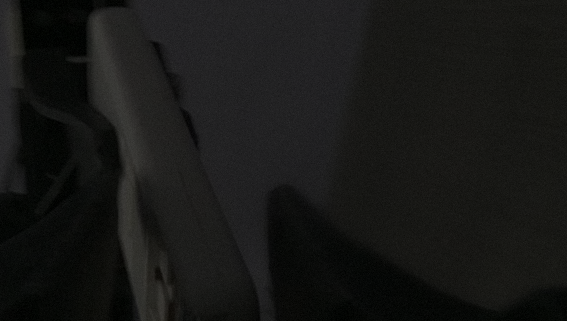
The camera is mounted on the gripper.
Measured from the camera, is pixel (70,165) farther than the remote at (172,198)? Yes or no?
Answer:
Yes
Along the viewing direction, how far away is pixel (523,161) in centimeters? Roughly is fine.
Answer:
43 cm
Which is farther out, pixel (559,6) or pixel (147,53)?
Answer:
Pixel (559,6)
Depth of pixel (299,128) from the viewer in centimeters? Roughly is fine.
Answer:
76 cm
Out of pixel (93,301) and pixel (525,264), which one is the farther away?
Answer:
Pixel (525,264)
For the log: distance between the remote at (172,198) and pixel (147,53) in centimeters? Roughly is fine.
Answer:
6 cm
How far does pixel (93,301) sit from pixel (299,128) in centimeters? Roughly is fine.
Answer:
66 cm
